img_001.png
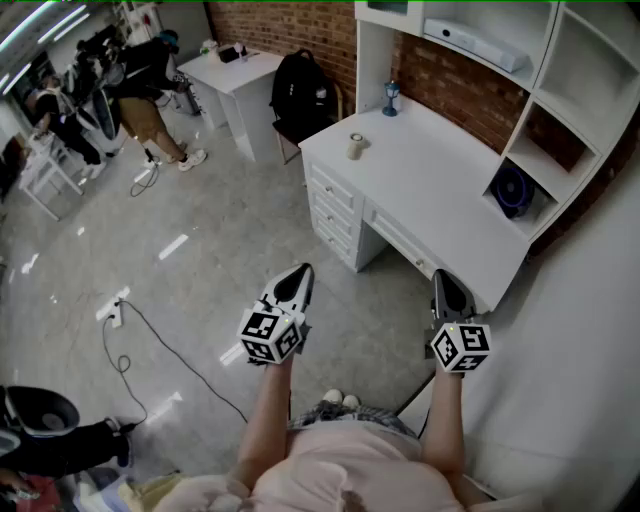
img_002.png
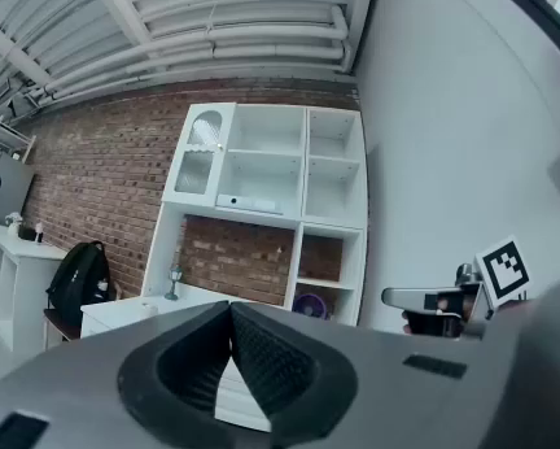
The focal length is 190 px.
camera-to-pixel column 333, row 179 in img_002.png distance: 45.6 inches
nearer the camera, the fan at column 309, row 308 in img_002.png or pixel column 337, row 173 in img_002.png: the fan at column 309, row 308 in img_002.png
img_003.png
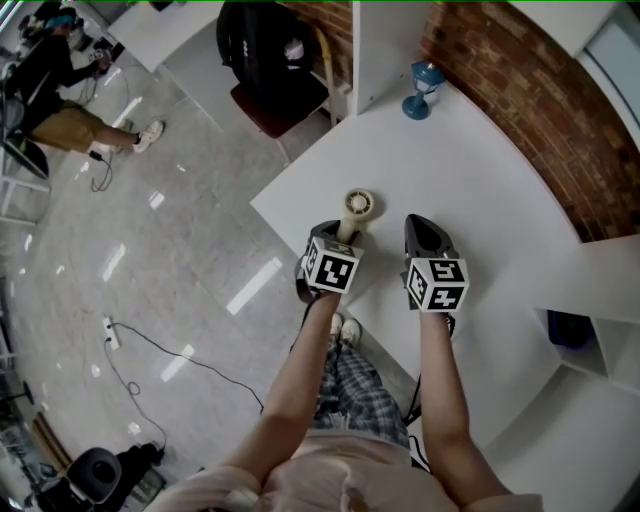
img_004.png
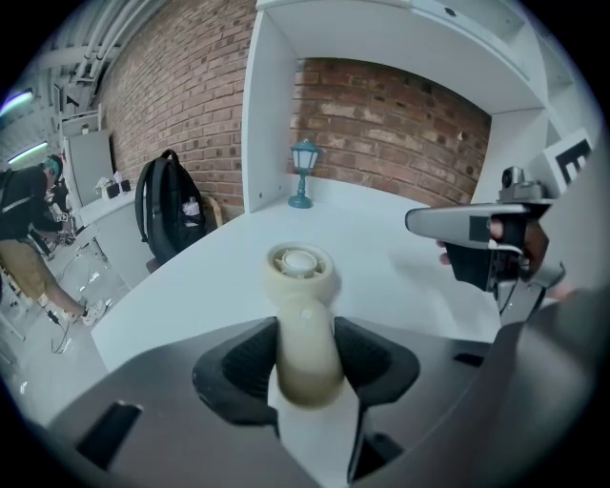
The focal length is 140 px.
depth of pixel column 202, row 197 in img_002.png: 35.4 inches
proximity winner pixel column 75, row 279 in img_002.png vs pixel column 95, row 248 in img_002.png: pixel column 75, row 279 in img_002.png
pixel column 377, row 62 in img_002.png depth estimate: 43.1 inches
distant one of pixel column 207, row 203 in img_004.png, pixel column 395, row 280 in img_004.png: pixel column 207, row 203 in img_004.png
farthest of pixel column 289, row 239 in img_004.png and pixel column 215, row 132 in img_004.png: pixel column 215, row 132 in img_004.png
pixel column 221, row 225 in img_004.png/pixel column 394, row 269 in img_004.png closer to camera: pixel column 394, row 269 in img_004.png
